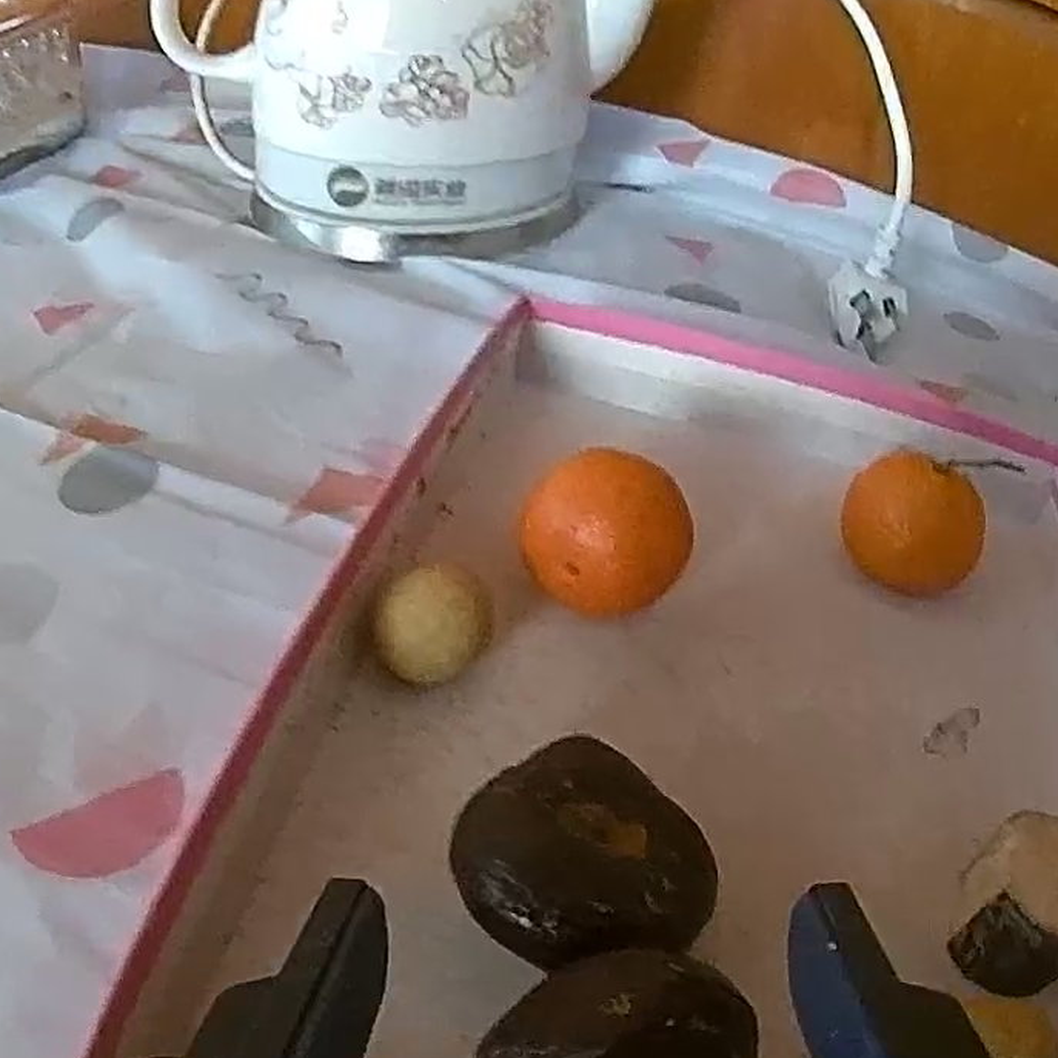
Width across the small pale fruit located at (x=433, y=615), please. In cm, please.
Answer: 2.6 cm
How far does the camera sit from the small pale fruit located at (x=433, y=615) (cm)?
Answer: 19.2 cm
